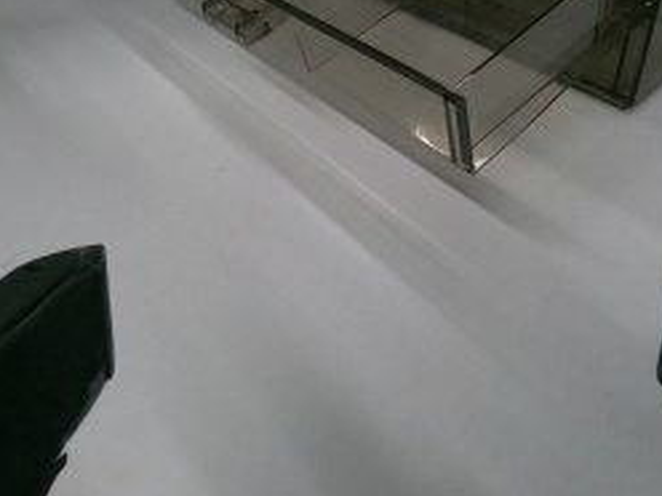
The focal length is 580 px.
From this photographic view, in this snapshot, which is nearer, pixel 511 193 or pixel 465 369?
pixel 465 369

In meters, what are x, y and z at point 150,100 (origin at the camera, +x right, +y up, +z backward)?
(-0.086, 0.071, -0.273)

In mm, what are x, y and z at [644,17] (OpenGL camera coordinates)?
(103, 76, -188)

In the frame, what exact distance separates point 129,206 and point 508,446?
0.540 ft

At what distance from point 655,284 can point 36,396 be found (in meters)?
0.164

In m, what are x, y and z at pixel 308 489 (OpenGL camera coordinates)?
(-0.006, -0.063, -0.154)

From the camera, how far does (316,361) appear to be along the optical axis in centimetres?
17.5

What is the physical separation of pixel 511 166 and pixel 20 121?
9.33 inches

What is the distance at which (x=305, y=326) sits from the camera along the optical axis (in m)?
0.183

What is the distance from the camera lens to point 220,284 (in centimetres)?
20.0

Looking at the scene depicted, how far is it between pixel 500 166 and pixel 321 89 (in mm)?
89

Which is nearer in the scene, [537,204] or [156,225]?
[537,204]

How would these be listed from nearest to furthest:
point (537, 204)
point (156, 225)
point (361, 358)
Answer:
point (361, 358) → point (537, 204) → point (156, 225)

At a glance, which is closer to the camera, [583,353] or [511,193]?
[583,353]

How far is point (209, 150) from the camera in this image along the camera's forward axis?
0.796ft

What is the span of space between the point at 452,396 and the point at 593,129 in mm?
114

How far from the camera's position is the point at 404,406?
0.531 feet

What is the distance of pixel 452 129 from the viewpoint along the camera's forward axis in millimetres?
161

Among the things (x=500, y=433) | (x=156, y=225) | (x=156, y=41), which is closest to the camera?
(x=500, y=433)

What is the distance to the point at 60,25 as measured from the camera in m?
0.338

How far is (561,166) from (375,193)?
0.065 metres

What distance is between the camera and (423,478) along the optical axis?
15.0 centimetres

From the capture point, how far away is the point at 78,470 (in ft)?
0.555
